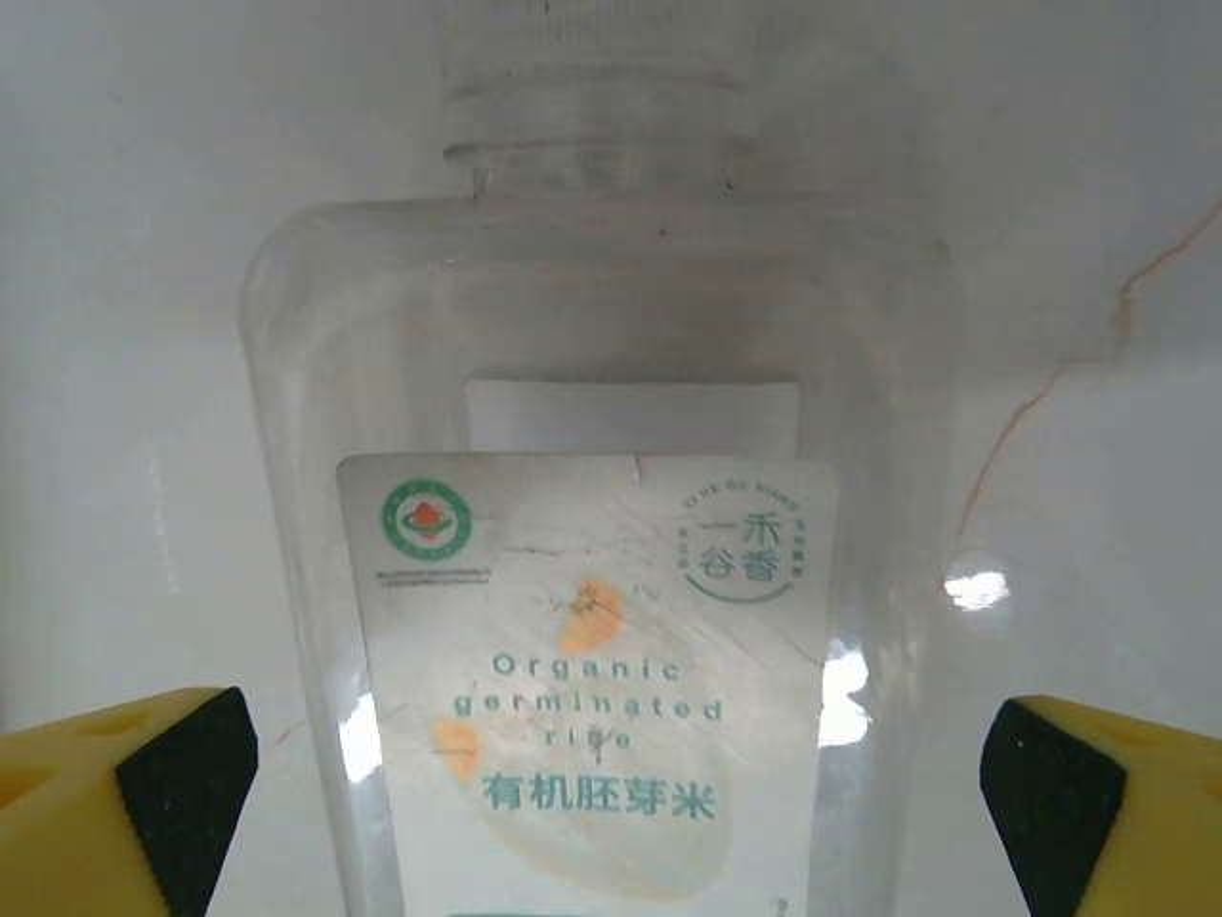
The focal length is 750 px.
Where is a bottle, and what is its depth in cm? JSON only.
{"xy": [631, 295], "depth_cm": 13.5}
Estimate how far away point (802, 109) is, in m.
0.122
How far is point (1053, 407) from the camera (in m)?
0.133
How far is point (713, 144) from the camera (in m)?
0.125
